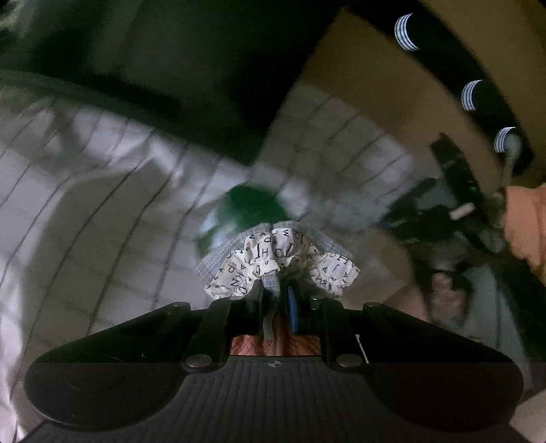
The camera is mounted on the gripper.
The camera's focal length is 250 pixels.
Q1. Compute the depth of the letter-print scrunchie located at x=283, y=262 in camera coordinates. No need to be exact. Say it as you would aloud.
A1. five inches

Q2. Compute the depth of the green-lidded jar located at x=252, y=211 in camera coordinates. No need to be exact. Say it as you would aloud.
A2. eight inches

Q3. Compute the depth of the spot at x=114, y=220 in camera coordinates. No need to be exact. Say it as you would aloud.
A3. nine inches

